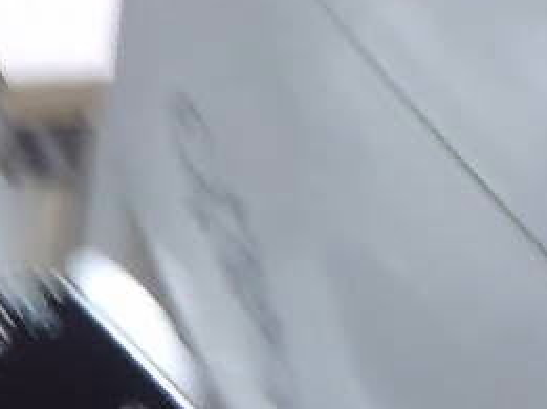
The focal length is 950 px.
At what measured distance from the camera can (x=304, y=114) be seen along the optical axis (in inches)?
7.37

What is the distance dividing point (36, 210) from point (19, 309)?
267 millimetres

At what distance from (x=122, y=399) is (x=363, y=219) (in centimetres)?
6.5

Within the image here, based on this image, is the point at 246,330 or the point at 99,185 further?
the point at 99,185

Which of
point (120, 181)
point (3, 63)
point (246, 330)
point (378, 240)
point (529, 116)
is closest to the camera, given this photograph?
point (529, 116)

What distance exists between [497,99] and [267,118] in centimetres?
7.1

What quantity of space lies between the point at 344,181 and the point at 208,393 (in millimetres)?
90

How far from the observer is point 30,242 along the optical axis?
19.18 inches

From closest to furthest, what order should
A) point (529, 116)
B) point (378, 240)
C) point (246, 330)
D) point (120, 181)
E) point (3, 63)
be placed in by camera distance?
point (529, 116)
point (378, 240)
point (246, 330)
point (120, 181)
point (3, 63)

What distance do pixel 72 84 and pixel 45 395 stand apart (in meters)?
0.249

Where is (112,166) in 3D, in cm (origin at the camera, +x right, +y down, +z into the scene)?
(-4.7, -1.1, 29.0)

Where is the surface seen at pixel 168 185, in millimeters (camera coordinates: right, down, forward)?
(-27, -5, 251)

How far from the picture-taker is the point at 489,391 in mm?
149

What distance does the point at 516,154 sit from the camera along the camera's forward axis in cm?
13.7

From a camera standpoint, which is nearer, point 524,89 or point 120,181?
point 524,89

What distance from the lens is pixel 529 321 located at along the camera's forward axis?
13.9 centimetres

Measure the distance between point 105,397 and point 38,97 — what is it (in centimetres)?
25.3

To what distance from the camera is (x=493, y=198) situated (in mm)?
142

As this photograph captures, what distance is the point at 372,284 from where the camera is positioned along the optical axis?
17.4 centimetres

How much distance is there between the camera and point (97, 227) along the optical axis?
30.9 centimetres

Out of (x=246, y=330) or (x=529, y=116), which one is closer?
(x=529, y=116)

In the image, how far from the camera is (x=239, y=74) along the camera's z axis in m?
0.209

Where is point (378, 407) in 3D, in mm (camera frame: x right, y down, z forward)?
(20, 38, 177)
